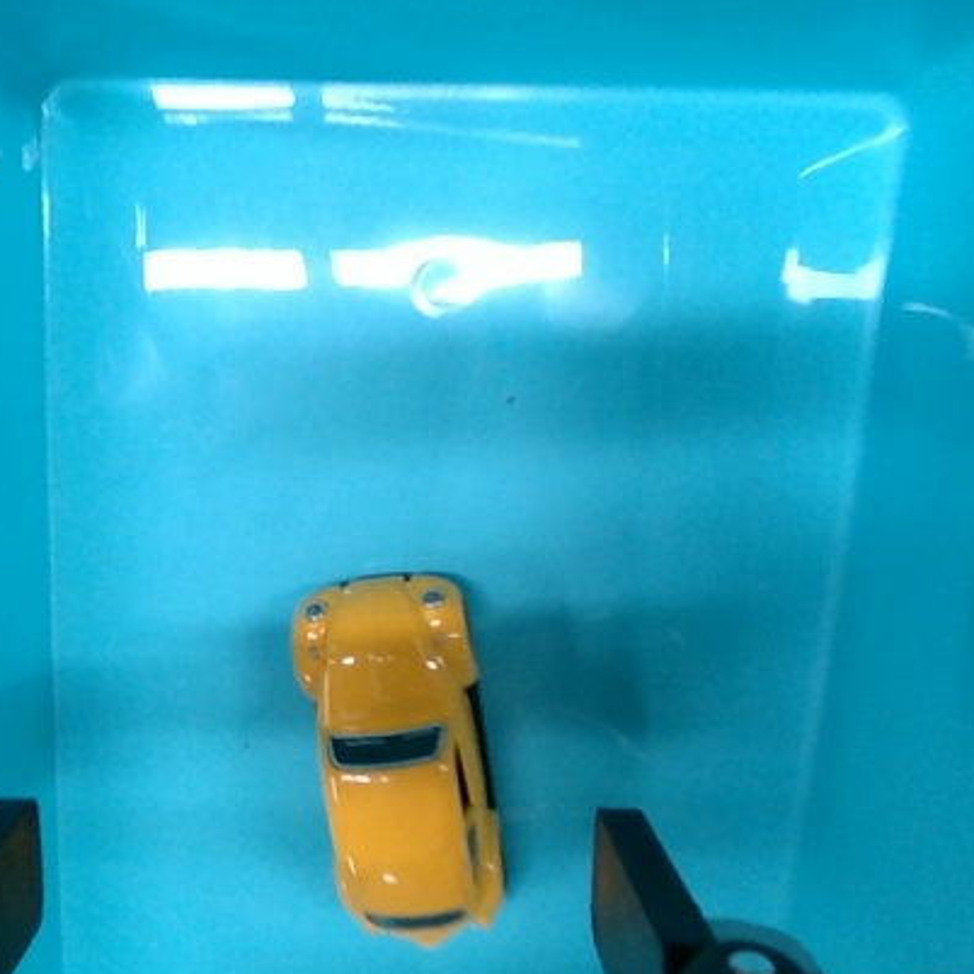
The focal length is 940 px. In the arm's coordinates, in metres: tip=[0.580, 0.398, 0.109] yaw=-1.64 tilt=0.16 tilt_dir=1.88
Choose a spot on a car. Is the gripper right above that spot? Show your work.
Car: pixel (398, 757)
Spot straight below the gripper: (383, 703)
Offset right in the picture ≈ 0.004 m
Offset up in the picture ≈ -0.012 m
Picture right, in the arm's axes = (cos(yaw), sin(yaw)) = (cos(-1.64), sin(-1.64)) = (-0.069, -0.998)
Picture up, in the arm's axes = (-sin(yaw), cos(yaw)) = (0.998, -0.069)
Move = offset right × picture right + offset up × picture up = 0.004 × (-0.069, -0.998) + (-0.012) × (0.998, -0.069) = (-0.012, -0.003) m
Goal = tip + move = (0.580, 0.398) + (-0.012, -0.003) = (0.568, 0.395) m
Length of the move = √((-0.012)² + (-0.003)²) = 0.012 m
Lined up (within 0.02 m)? 0.012 < 0.02, so yes
